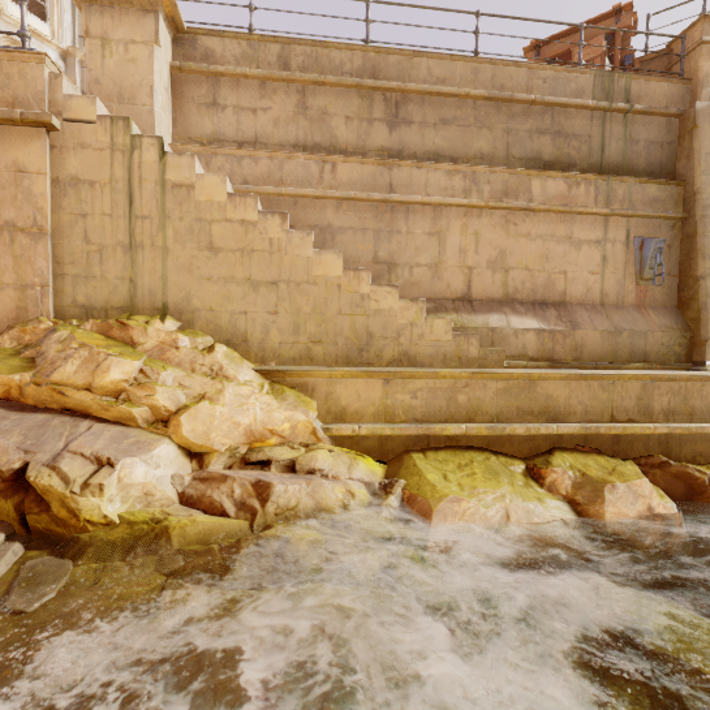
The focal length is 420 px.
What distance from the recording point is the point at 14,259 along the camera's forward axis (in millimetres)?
4620

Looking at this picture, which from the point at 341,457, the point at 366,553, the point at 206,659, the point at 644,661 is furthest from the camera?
the point at 341,457

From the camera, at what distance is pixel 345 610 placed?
9.85ft

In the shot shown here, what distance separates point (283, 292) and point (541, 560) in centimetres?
411

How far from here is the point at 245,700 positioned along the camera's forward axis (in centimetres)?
211

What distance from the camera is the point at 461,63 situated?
27.4 ft

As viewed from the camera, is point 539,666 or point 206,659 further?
point 539,666

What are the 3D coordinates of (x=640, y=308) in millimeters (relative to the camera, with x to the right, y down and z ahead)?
(5732, -917, 8568)

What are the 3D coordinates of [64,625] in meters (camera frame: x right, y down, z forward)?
(-1.84, 1.72, 2.51)

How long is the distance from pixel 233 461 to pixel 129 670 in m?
2.18

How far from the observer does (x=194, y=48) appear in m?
7.69

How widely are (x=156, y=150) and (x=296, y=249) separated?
6.25 ft

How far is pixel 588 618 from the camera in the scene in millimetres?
3403

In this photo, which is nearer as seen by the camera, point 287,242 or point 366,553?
point 366,553

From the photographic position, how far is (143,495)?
3.58 meters

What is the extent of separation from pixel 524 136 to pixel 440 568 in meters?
8.20

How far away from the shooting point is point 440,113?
828 cm

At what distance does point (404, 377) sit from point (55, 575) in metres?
3.76

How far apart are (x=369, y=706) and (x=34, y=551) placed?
282 centimetres

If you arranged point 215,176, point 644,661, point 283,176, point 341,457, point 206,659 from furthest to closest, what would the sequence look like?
point 283,176 → point 215,176 → point 341,457 → point 644,661 → point 206,659

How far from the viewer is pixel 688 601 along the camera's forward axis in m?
4.46

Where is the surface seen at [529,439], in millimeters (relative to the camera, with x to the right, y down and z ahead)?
(2219, 1093, 5298)
